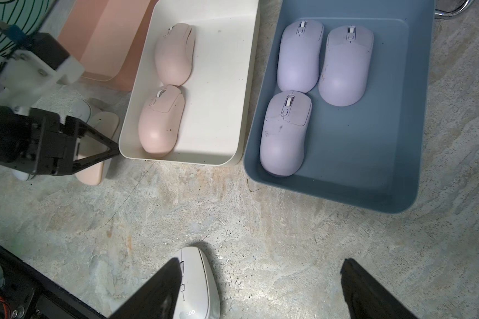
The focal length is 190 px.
Where is the cream plastic tray seen at (223,21) relative to my fingertips, in my own frame?
1: 2.5 inches left; 6.0 inches down; 13.5 inches forward 2: 2.5 inches right; 6.0 inches down; 13.5 inches forward 3: 2.5 inches left; 6.0 inches up; 13.5 inches forward 4: 2.5 inches right; 6.0 inches up; 13.5 inches forward
-> 3
If the gripper moves 11 inches in the direction it points, is it still short of the blue rectangular plastic tray seen at (360,168), or not?
1: Yes 2: No
-> 2
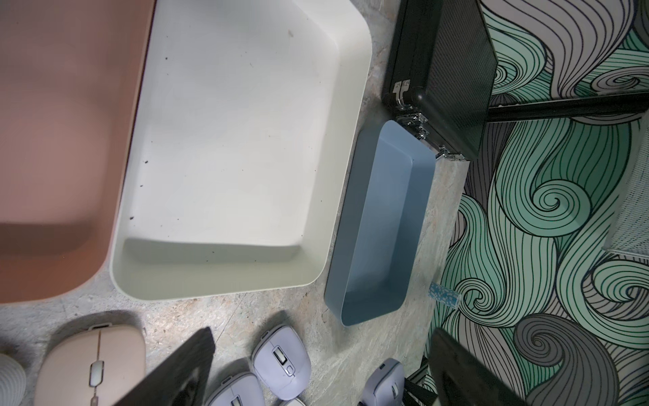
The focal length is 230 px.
Where is the bluish-white mouse seen at (280,357) relative to my fingertips, in my own frame?
1: 1.8 inches left; 6.7 inches up; 3.8 inches forward 2: 1.8 inches right; 6.7 inches down; 3.8 inches forward 3: 1.8 inches right; 6.7 inches up; 3.8 inches forward 4: 1.8 inches left; 6.7 inches down; 3.8 inches forward
-> 4
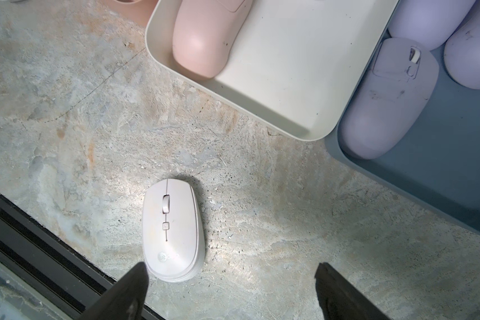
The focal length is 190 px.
Where is the pink mouse seen at (208,24) relative to my fingertips, in my own frame?
1: 0.8 inches left; 4.8 inches down; 6.0 inches forward 2: 0.8 inches right; 4.8 inches down; 6.0 inches forward 3: 0.8 inches left; 4.8 inches up; 6.0 inches forward 4: 0.8 inches right; 4.8 inches up; 6.0 inches forward
-> 3
